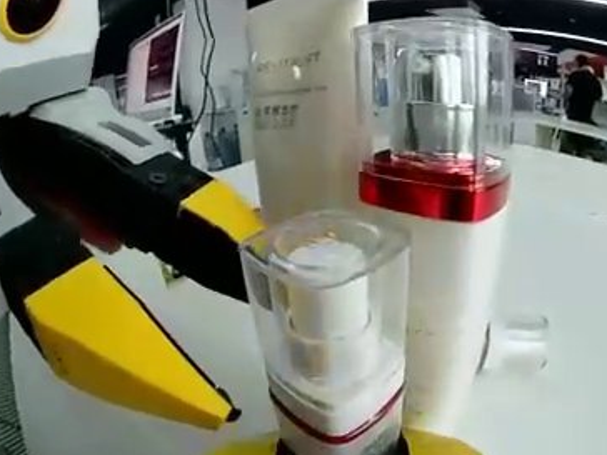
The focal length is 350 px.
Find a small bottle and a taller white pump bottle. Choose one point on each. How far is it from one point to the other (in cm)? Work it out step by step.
Small bottle: pixel (336, 362), depth ≈ 6.9 cm
Taller white pump bottle: pixel (436, 229), depth ≈ 8.3 cm
Gap across the image ≈ 3.7 cm
Depth gap = 8.3 - 6.9 = 1.4 cm
Distance = √(gap across the image² + depth gap²) = √(3.7² + 1.4²) = 4.0 cm
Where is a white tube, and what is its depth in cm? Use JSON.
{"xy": [302, 87], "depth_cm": 10.3}
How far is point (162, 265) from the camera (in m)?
0.330
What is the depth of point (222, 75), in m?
3.790
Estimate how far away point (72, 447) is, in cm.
14.2
